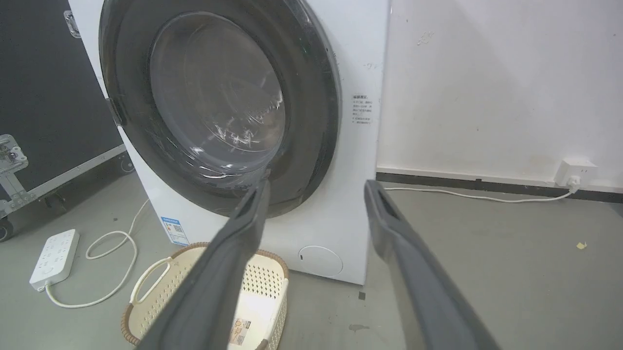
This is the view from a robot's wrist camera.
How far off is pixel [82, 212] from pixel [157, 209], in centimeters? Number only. 63.2
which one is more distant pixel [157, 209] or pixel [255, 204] pixel [157, 209]
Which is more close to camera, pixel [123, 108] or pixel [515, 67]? pixel [123, 108]
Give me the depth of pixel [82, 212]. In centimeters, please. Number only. 100.1
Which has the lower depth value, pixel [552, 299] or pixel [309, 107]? pixel [309, 107]
